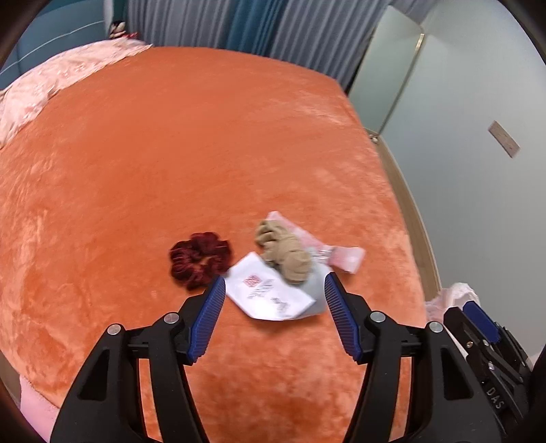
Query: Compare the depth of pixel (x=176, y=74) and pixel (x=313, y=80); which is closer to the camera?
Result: pixel (x=176, y=74)
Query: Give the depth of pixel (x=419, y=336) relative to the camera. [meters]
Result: 0.064
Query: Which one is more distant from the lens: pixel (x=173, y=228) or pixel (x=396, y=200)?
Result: pixel (x=396, y=200)
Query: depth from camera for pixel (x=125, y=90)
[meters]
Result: 0.500
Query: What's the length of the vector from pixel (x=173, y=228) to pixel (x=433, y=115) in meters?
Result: 1.820
